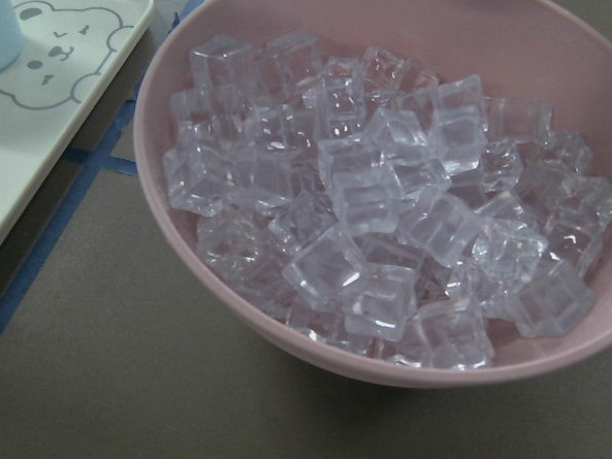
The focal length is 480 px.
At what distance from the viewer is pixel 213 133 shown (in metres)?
0.198

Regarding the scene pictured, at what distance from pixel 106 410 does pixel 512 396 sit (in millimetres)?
180

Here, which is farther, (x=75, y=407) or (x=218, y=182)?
(x=75, y=407)

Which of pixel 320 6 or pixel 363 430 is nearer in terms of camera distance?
pixel 363 430

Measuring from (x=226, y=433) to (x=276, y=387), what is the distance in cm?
2.8

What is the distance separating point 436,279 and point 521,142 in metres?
0.088

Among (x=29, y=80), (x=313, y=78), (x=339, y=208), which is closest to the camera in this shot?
(x=339, y=208)

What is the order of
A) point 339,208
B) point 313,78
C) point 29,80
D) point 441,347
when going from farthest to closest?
1. point 29,80
2. point 313,78
3. point 339,208
4. point 441,347

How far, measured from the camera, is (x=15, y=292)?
23.2 cm

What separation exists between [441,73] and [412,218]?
10.2 centimetres

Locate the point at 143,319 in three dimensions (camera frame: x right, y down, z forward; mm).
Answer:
(-77, 43, 228)

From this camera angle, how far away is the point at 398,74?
0.818 feet

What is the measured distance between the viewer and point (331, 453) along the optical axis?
20.1 cm

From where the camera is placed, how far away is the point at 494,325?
7.05 inches

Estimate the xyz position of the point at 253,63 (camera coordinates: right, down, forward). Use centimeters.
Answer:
(-2.4, -7.7, 22.3)

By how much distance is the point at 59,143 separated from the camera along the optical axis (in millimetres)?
268

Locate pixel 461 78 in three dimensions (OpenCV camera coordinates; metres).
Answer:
(0.082, -0.080, 0.253)

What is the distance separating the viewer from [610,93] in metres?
0.205

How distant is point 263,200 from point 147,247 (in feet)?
0.297

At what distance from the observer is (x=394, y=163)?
8.30 inches

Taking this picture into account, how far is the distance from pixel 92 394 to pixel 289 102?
160 mm

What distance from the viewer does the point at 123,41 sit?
32.9 centimetres

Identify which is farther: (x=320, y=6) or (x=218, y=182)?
(x=320, y=6)
